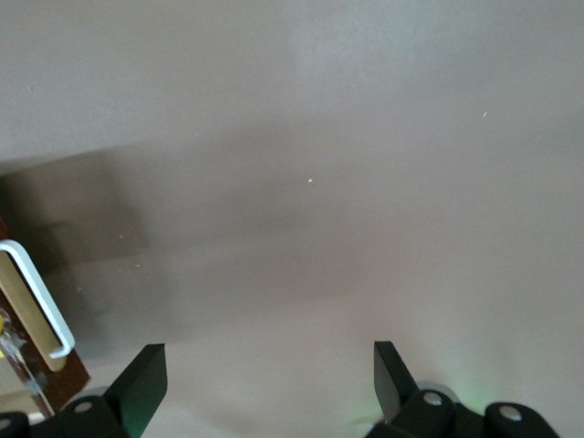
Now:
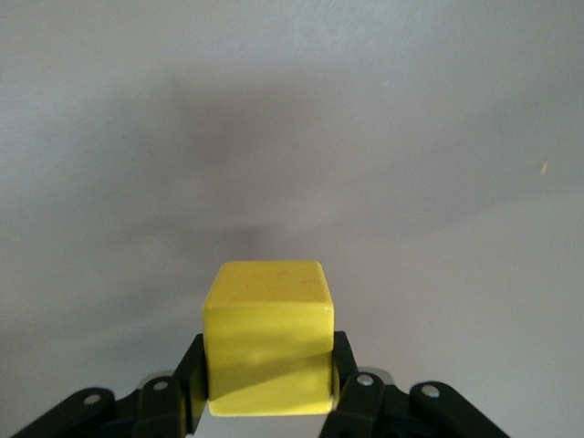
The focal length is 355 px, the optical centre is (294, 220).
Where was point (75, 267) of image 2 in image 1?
[231, 147]
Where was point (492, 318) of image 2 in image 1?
[460, 202]
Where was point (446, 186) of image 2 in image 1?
[435, 115]
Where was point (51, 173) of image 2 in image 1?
[233, 92]
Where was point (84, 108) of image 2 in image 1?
[258, 59]
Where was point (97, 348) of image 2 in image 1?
[229, 201]
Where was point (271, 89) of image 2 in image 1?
[349, 57]
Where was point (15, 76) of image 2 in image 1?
[230, 42]
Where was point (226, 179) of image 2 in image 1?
[320, 102]
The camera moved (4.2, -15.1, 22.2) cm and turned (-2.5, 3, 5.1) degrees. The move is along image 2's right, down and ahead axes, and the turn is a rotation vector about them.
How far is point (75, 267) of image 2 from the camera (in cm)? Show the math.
In image 1: (231, 147)
Lens distortion: small
Without the rotation = (231, 147) rotated by (2.5, -3, -5.1) degrees = (204, 137)
Disparity in y = 137 - 267 = -130 px
Pixels from centre = 137 - 220 = -83 px
Depth = (focal length × move down - pixels from centre × move ahead) / disparity = (355 × (-15.1) - (-83) × 22.2) / (-130) = (-5360.5 - (-1842.6)) / (-130) = -3517.9 / (-130) = 27.1 cm
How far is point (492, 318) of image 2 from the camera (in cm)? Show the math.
In image 1: (460, 202)
Lens distortion: small
Without the rotation = (460, 202) rotated by (2.5, -3, -5.1) degrees = (436, 173)
Disparity in y = 173 - 318 = -145 px
Pixels from centre = 173 - 220 = -47 px
Depth = (focal length × move down - pixels from centre × move ahead) / disparity = (355 × (-15.1) - (-47) × 22.2) / (-145) = (-5360.5 - (-1043.4)) / (-145) = -4317.1 / (-145) = 29.8 cm
